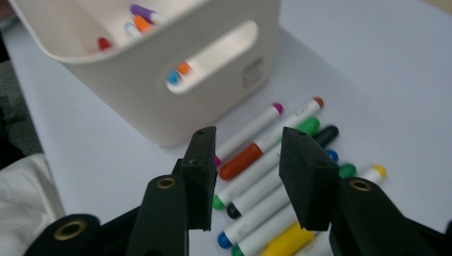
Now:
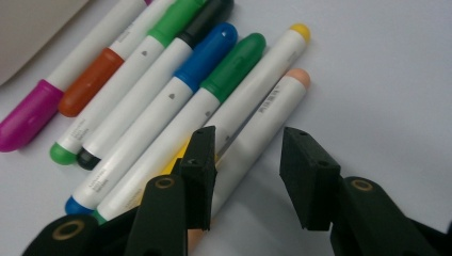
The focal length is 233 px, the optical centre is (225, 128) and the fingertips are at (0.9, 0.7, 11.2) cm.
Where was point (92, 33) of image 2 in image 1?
[244, 129]
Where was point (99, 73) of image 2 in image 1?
[247, 158]
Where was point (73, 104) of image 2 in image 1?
[228, 173]
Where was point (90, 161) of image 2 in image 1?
[234, 214]
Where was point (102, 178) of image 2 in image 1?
[243, 228]
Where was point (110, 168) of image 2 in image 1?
[246, 222]
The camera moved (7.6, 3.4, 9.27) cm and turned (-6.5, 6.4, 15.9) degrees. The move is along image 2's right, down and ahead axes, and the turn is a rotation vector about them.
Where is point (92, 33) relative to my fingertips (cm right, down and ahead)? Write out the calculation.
In image 1: (244, 129)
Lens distortion: small
Corrected for the turn = (244, 129) rotated by (6.5, -6.4, -15.9) degrees = (214, 101)
Shift in x = 214 - 92 = 122 px
Pixels from centre = 214 - 225 = -11 px
Depth = (focal length × move right - pixels from centre × move ahead) / shift = (233 × 7.6 - (-11) × 9.27) / 122 = (1770.8 - (-101.97)) / 122 = 1872.77 / 122 = 15.4 cm
Right of the camera ≈ -9.0 cm
Down from the camera ≈ -6.3 cm
Offset = (right, down, depth) - fingertips = (-9.0, -6.3, 15.4) - (0.9, 0.7, 11.2) = (-9.9, -7.0, 4.2) cm
If I closed now, would that point be between the fingertips? no
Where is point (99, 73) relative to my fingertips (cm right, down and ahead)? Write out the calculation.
In image 1: (247, 158)
Lens distortion: small
Corrected for the turn = (247, 158) rotated by (6.5, -6.4, -15.9) degrees = (225, 128)
Shift in x = 225 - 99 = 126 px
Pixels from centre = 225 - 225 = 0 px
Depth = (focal length × move right - pixels from centre × move ahead) / shift = (233 × 7.6 - 0 × 9.27) / 126 = (1770.8 - 0) / 126 = 1770.8 / 126 = 14.1 cm
Right of the camera = (x - centre x) × depth / focal length = (99 - 225) × 14.1 / 233 = -7.6 cm
Down from the camera = (y - centre y) × depth / focal length = (73 - 128) × 14.1 / 233 = -3.3 cm
Offset = (right, down, depth) - fingertips = (-7.6, -3.3, 14.1) - (0.9, 0.7, 11.2) = (-8.5, -4.0, 2.9) cm
If I closed now, would that point be between the fingertips? no
